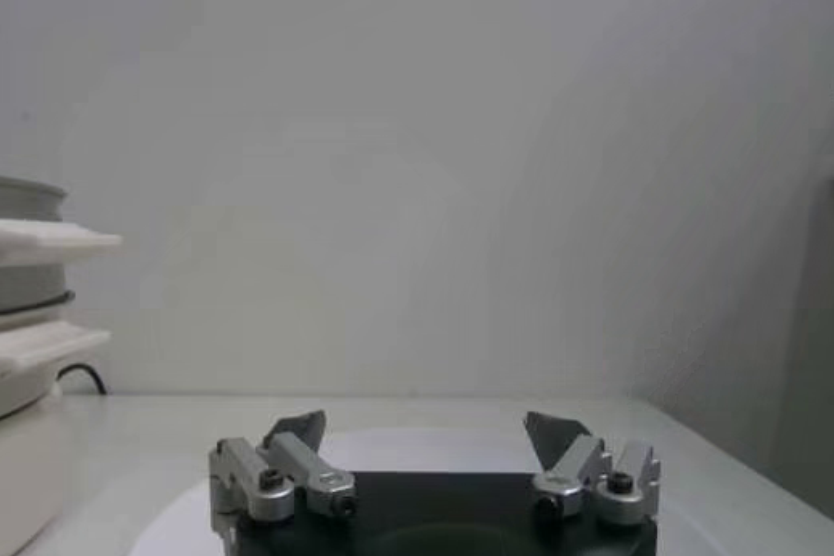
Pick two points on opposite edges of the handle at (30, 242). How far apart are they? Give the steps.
True size ≈ 2.3 cm
Opposite edges: (30, 220), (30, 264)
Size in the image = 264 - 220 = 44 px
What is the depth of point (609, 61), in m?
0.592
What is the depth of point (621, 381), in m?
0.647
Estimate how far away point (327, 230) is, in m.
0.613
